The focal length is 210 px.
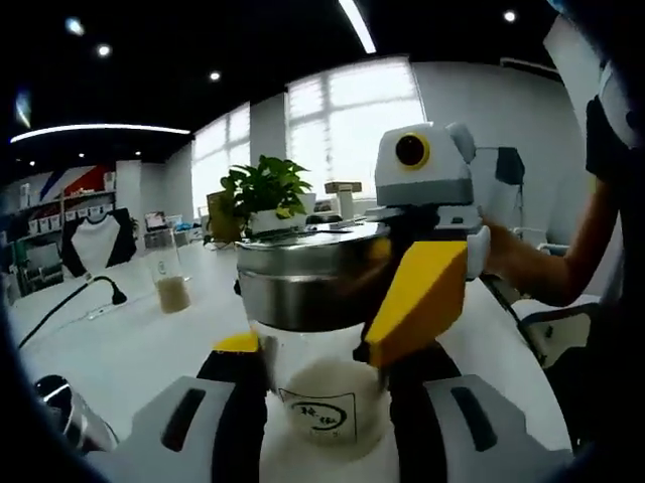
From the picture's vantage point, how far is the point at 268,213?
80.0 centimetres

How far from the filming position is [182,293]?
10.30 inches

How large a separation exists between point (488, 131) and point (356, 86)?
1615mm

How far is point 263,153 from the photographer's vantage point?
2.636 meters

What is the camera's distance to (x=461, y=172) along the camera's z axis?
117 millimetres

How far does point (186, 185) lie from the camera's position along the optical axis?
3.501 meters

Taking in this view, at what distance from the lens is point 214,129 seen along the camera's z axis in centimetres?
302.4

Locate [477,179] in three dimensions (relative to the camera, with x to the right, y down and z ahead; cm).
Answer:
(137.4, -55.5, 155.9)

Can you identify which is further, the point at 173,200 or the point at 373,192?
the point at 173,200

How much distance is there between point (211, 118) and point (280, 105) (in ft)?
5.258

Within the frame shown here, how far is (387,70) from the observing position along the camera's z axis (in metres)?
1.867

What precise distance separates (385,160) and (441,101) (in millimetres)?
2410

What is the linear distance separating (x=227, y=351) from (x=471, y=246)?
11.8 cm

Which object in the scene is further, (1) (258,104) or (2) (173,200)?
(2) (173,200)

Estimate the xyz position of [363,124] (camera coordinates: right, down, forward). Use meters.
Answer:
(0.390, -1.315, 2.145)

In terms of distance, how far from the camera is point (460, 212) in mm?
109

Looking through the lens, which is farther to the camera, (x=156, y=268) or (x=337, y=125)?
(x=337, y=125)

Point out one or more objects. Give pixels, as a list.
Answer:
- bottle [317,347]
- tabletop [131,347]
